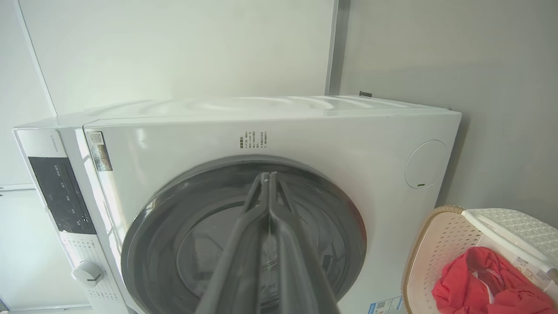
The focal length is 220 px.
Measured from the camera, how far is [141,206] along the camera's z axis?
0.38 meters

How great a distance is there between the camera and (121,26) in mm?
687

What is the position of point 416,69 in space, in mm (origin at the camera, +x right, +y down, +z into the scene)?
(343, -260, 526)

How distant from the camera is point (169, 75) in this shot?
2.555ft

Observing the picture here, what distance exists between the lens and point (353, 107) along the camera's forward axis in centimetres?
48.1

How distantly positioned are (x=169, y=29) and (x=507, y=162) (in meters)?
0.97

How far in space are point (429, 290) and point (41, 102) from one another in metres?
1.28

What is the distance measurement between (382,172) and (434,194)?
0.15 m

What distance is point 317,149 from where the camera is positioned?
0.39 meters

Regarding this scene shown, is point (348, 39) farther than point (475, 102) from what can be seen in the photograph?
Yes

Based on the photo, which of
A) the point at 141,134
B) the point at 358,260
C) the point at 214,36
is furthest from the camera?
the point at 214,36

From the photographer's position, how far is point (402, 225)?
19.01 inches

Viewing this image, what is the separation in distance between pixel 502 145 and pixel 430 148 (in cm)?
10.8

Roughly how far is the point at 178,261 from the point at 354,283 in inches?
16.23

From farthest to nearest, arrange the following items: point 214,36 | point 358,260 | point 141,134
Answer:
point 214,36 → point 358,260 → point 141,134

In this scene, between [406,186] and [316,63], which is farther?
[316,63]

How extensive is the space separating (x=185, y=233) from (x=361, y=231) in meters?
0.35

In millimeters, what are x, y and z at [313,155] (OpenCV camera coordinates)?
(62, -33, 394)

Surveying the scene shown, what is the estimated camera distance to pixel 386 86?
645 mm

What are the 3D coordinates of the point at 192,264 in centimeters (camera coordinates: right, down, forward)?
(-18.4, 19.3, 45.1)

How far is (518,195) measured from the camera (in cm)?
32.6

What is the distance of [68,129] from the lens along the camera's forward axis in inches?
12.98

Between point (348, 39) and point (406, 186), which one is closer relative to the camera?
point (406, 186)
